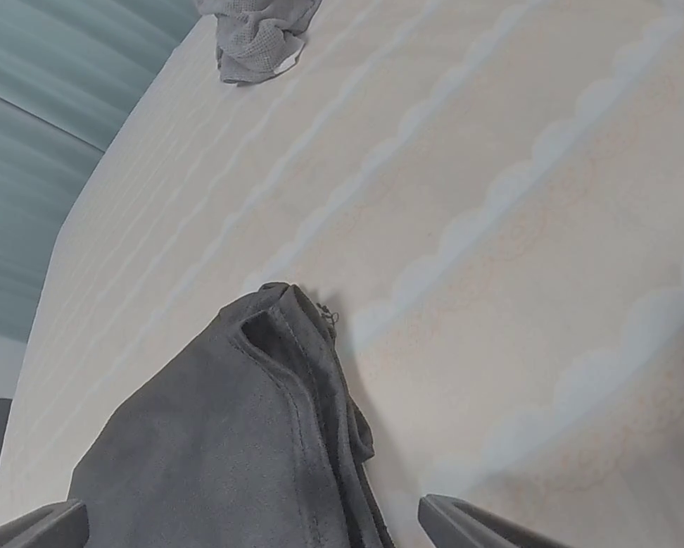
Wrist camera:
(1) Depth of point (76, 308) from the viewer? Answer in inches. Number only.
Solution: 20.2
(2) Depth of point (288, 483) from the viewer? Answer in inches. Number only.
Solution: 5.2
(3) Depth of point (181, 325) from the viewer? Answer in inches. Number only.
Solution: 10.2
(4) Depth of point (561, 442) from the viewer? Answer in inches. Number only.
Solution: 4.0
(5) Depth of point (490, 492) from the viewer? Answer in inches. Number only.
Solution: 4.2
